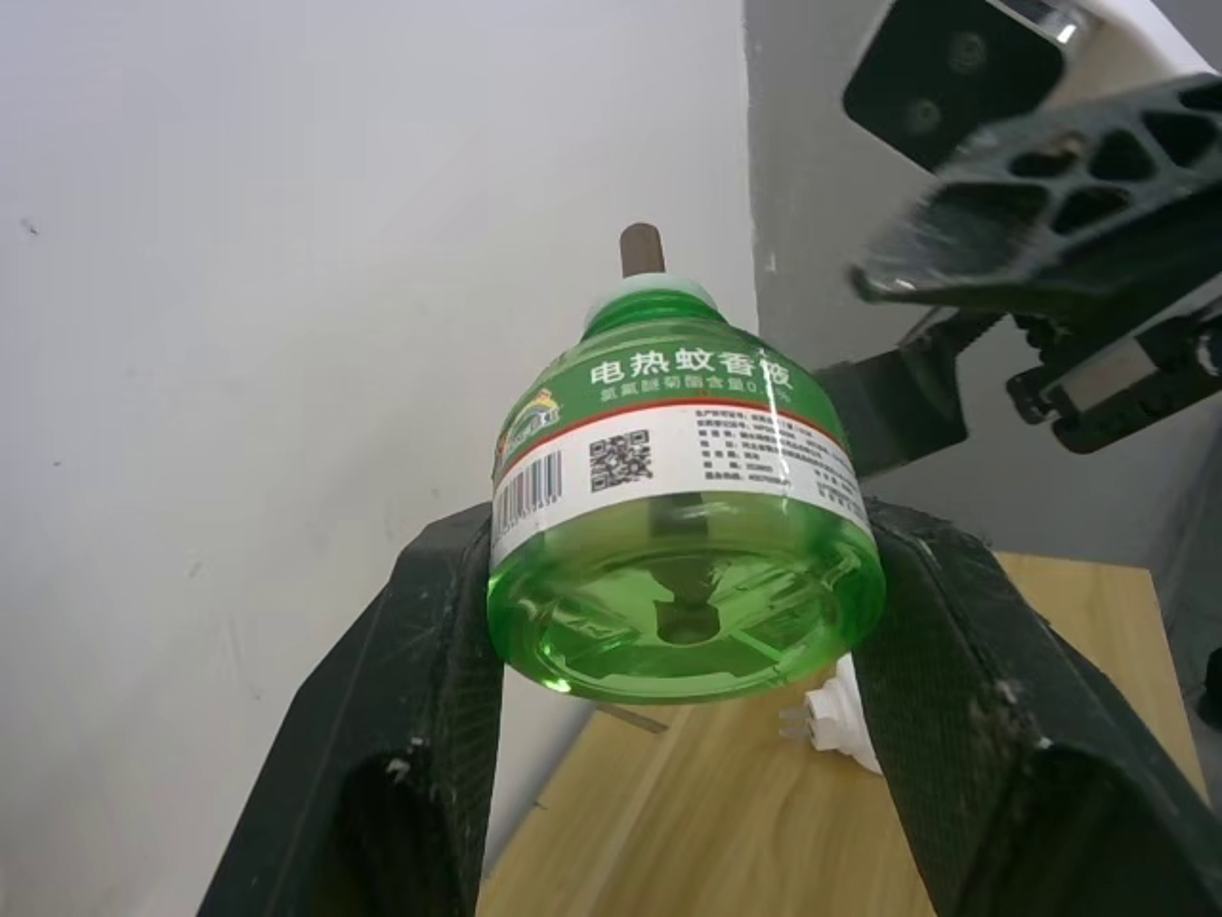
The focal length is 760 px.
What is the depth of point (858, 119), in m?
0.180
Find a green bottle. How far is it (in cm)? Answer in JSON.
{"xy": [678, 518], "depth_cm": 6.6}
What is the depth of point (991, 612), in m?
0.066
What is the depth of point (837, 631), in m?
0.080
